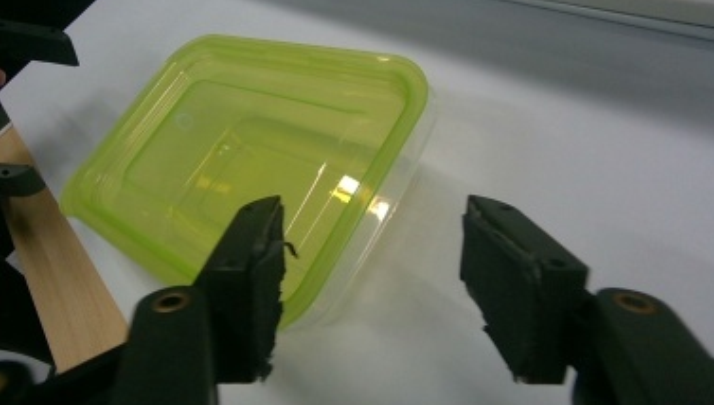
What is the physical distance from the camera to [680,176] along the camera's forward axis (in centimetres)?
14.8

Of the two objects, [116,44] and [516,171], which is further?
[116,44]

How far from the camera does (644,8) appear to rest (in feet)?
0.567

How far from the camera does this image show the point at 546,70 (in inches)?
7.38

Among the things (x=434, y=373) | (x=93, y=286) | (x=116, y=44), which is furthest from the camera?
(x=116, y=44)

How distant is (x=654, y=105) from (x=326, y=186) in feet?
0.442

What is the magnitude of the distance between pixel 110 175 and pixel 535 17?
8.74 inches

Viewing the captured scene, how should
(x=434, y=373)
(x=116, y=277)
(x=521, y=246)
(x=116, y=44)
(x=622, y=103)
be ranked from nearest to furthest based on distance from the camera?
(x=521, y=246), (x=434, y=373), (x=622, y=103), (x=116, y=277), (x=116, y=44)

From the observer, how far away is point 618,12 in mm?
180

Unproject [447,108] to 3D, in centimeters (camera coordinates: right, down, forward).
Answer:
(4.3, -4.4, 19.7)

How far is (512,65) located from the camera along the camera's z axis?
0.196 meters

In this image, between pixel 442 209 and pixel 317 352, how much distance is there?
0.256 ft

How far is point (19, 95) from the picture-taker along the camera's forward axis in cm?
37.6

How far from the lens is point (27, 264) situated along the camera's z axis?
0.908 feet

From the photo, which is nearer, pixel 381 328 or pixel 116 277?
pixel 381 328

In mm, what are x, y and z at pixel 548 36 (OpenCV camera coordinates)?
(89, -78, 196)

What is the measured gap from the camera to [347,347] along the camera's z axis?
0.530 feet

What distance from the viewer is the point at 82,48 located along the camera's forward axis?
1.246 ft

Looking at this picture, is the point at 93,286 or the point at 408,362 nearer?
the point at 408,362

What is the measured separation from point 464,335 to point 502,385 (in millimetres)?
19

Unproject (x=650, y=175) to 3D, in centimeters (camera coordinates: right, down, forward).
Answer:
(10.5, -1.0, 15.2)

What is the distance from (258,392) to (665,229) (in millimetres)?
161

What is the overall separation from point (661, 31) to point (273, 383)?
21.6 cm
